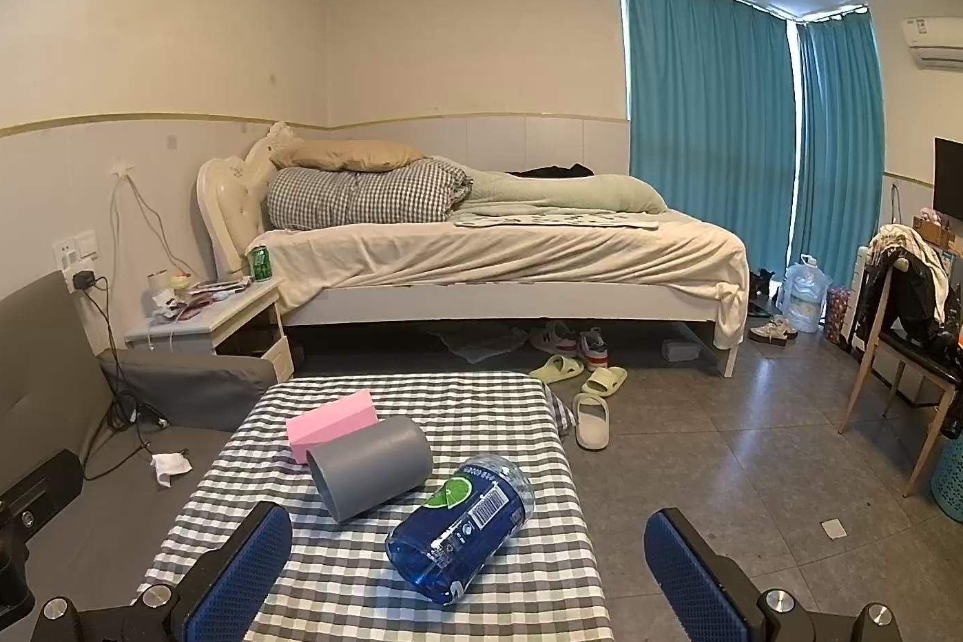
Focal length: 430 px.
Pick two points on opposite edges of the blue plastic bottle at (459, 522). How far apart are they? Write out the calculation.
Real size ≈ 6.2 cm
Endpoints: (432, 494), (492, 557)
Size in pixels = √((492 - 432)² + (557 - 494)²) = 87 px
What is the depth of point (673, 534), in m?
0.09
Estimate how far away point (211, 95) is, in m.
1.24
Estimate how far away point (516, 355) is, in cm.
182.3
